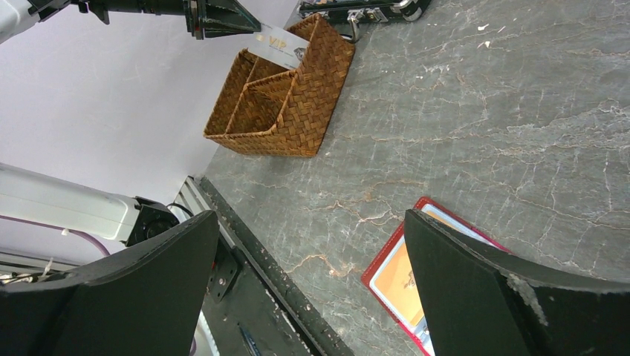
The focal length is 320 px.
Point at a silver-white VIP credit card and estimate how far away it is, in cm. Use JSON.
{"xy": [276, 44], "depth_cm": 47.3}
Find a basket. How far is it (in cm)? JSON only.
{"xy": [263, 85], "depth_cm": 51.4}
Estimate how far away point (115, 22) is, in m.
0.621
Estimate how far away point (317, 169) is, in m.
0.442
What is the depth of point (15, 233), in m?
0.659
